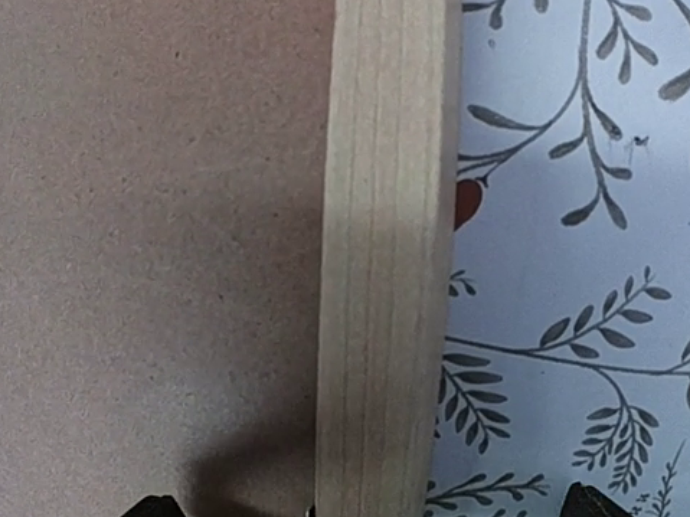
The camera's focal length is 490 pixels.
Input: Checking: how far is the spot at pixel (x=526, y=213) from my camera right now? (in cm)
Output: 9
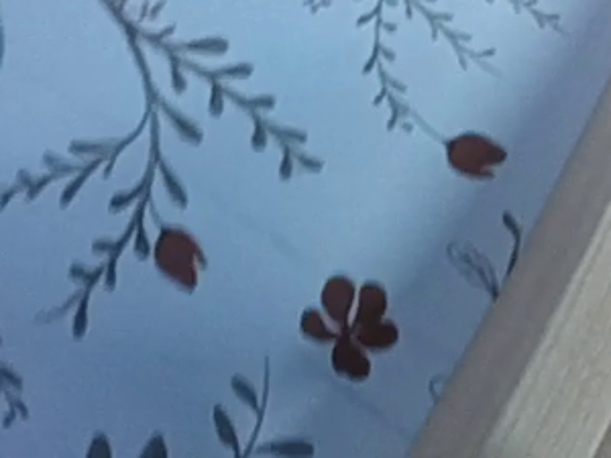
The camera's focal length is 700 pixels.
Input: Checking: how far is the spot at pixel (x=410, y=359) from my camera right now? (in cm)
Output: 12
